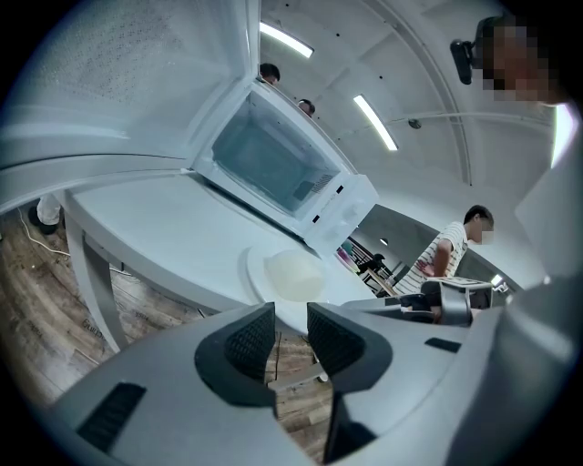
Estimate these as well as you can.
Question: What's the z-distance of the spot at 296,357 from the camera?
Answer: It's roughly 81.6 centimetres from the lens.

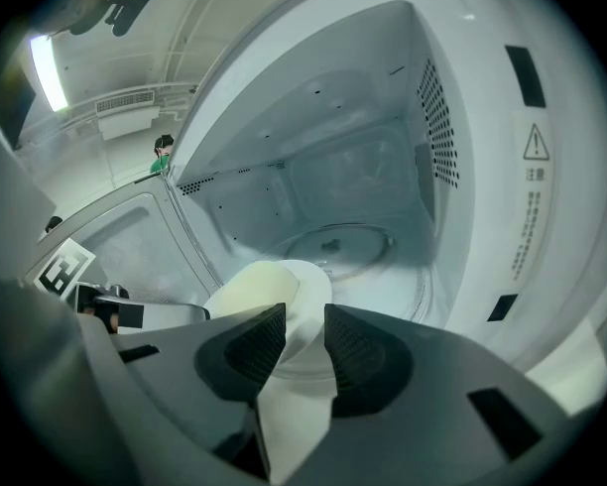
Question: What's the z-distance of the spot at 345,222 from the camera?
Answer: It's roughly 31.3 centimetres from the lens.

